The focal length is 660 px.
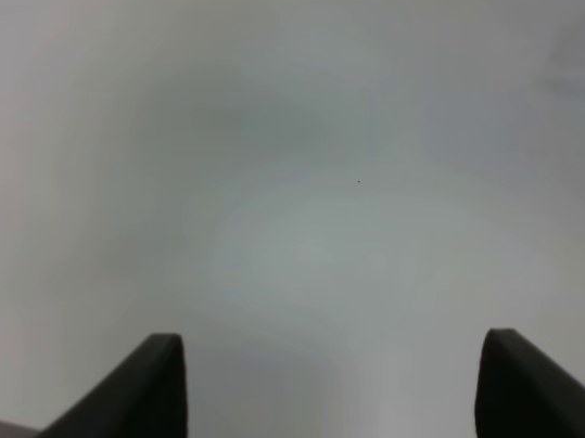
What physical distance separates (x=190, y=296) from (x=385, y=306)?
10.5 cm

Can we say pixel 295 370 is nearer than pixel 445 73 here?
Yes

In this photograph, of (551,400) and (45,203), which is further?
(45,203)

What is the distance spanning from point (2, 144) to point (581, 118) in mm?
359

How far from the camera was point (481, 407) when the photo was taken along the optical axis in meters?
0.12

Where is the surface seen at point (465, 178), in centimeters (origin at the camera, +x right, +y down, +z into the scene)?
(10.5, -2.5, 39.6)

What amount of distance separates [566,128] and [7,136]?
346 mm

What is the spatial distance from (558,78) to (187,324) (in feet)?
0.95

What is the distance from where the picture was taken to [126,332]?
0.35 m

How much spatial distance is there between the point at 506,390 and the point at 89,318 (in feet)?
0.92

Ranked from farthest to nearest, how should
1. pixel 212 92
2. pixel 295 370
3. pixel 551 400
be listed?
pixel 212 92 → pixel 295 370 → pixel 551 400

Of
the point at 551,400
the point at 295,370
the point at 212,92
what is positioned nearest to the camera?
the point at 551,400

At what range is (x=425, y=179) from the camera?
0.40 metres

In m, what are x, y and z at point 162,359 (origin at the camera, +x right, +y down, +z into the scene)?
(-0.021, 0.023, 0.108)

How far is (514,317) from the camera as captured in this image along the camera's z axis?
1.157 feet

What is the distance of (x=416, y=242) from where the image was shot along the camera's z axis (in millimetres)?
374

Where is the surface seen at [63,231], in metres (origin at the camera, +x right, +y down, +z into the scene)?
(-0.127, 0.007, 0.374)

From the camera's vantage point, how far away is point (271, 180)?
39.3 centimetres

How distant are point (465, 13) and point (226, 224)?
235 mm

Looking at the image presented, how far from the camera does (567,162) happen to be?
0.40 meters

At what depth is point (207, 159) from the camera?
400mm

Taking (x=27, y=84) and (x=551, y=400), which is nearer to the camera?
(x=551, y=400)

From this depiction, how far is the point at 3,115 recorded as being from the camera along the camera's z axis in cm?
41.3
